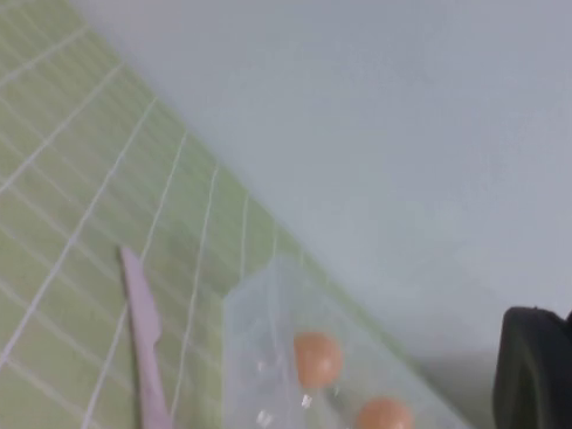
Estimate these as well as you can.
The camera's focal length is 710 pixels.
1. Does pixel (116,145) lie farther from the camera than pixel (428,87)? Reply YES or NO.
NO
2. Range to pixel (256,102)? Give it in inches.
29.4 inches
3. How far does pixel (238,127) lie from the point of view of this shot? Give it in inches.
29.9 inches
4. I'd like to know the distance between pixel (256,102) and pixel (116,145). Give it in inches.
8.5 inches
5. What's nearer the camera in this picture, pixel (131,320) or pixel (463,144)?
pixel (131,320)
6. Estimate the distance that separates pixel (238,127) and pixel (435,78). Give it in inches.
8.3 inches
